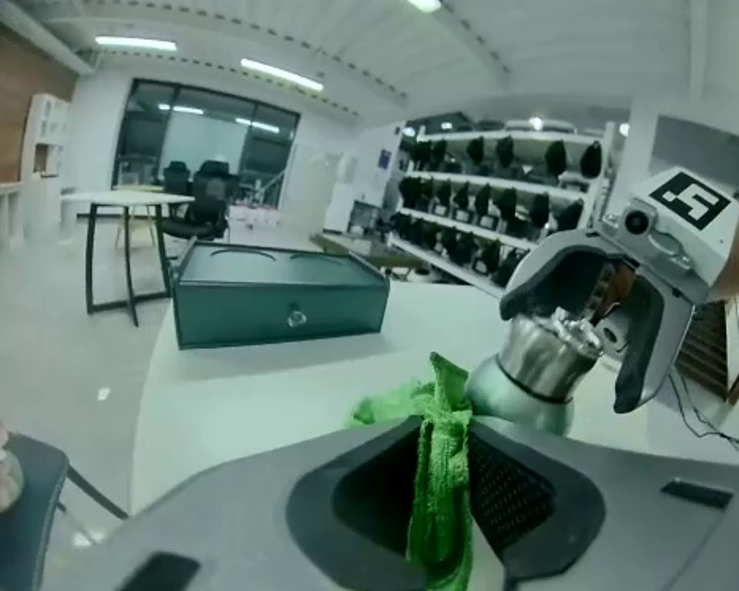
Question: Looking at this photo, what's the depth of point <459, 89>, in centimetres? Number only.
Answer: 249.5

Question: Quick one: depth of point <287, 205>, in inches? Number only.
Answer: 191.0

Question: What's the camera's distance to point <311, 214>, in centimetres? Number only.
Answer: 506.0

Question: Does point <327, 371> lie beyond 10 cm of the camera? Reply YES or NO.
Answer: YES

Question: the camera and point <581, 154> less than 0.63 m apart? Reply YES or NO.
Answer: NO

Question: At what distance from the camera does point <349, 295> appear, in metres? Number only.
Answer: 0.307

